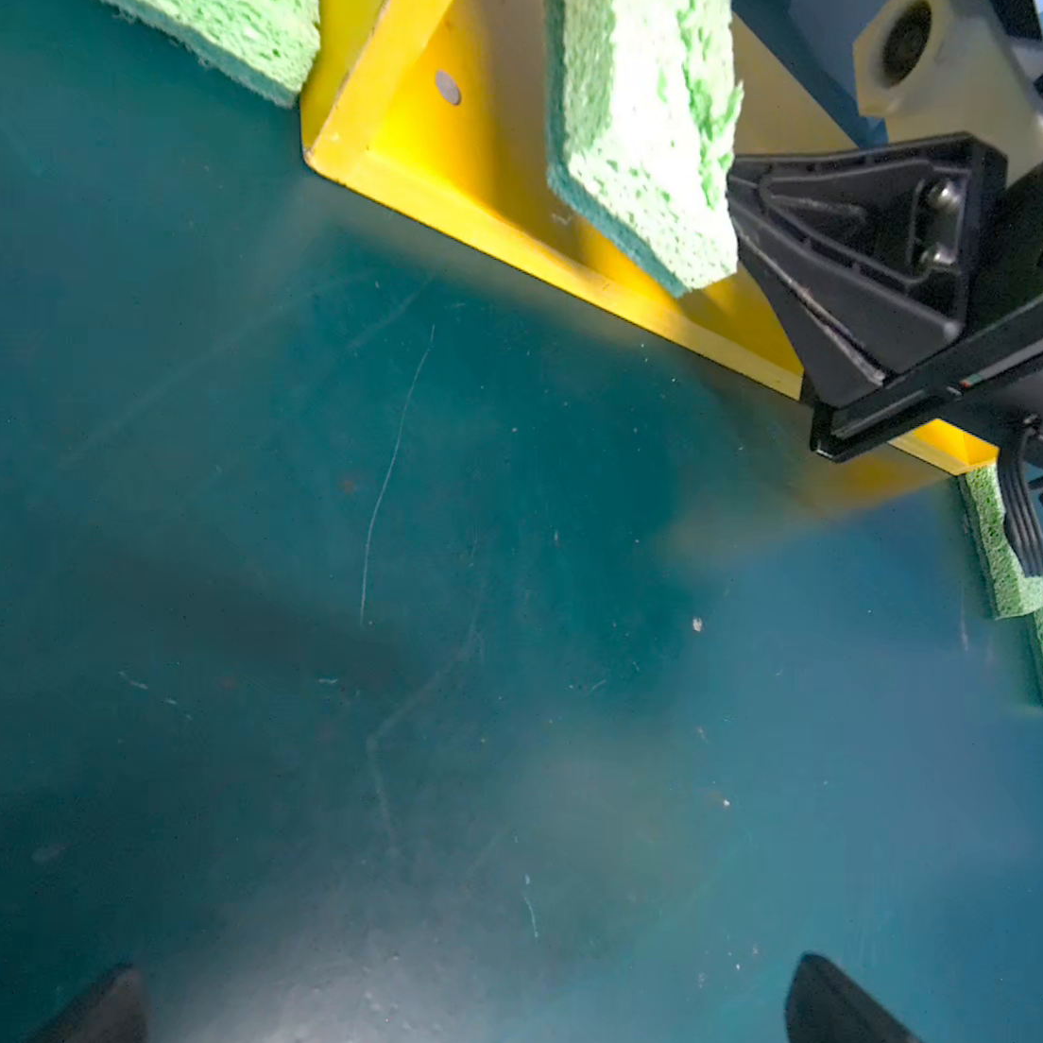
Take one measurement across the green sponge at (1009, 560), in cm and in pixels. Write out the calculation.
Physical size ≈ 10.0 cm
Opposite edges: (985, 466), (1023, 614)
Size in the image = √((1023 − 985)² + (614 − 466)²) = 153 px
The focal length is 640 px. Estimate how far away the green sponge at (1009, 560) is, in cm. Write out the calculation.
Distance = focal length × physical size / size in the image = 640 × 10.0 / 153 = 41.8 cm
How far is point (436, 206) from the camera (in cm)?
18.3
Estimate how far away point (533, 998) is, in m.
0.17
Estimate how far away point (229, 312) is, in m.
0.15
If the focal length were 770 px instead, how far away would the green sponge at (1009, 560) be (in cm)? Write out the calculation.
Distance = focal length × physical size / size in the image = 770 × 10.0 / 153 = 50.3 cm
